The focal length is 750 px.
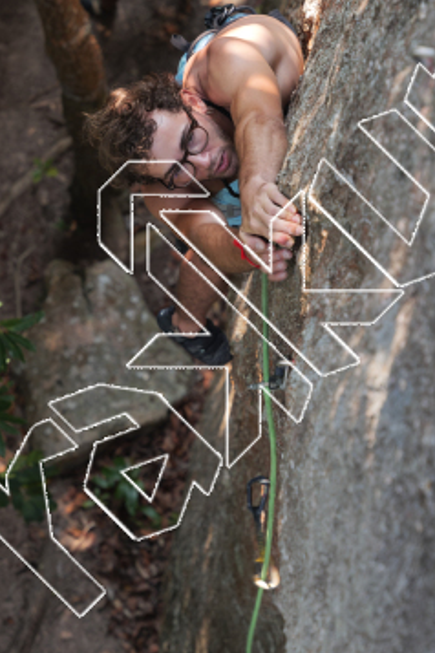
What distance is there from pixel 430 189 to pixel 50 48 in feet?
12.3

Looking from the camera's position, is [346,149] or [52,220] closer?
[346,149]

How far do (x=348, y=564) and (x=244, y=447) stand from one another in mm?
1304

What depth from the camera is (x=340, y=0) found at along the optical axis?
2388 mm

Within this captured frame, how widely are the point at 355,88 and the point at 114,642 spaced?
4414mm

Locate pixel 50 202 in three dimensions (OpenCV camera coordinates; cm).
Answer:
(-142, -107, 649)

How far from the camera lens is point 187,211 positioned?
2.72m

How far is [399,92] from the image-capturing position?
69.1 inches

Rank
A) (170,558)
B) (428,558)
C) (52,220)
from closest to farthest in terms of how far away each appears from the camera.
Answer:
(428,558) < (170,558) < (52,220)

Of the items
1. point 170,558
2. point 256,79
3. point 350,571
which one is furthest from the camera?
point 170,558

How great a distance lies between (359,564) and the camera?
1.85 meters

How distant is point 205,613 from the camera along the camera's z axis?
3.91 metres

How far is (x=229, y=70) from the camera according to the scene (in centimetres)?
244

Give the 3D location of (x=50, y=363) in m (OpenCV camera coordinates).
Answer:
(-1.24, 0.27, 5.68)

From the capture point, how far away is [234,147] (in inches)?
100

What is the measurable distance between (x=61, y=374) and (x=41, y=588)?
1.51 m

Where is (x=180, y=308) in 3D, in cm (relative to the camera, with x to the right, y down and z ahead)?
(-15, -8, 314)

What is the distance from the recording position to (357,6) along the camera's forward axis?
7.16 feet

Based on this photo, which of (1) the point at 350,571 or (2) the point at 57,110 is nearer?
(1) the point at 350,571

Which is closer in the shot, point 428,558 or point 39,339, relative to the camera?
point 428,558

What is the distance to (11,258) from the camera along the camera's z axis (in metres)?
6.32

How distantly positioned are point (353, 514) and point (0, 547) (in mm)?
4212

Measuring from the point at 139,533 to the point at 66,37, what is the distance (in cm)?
341
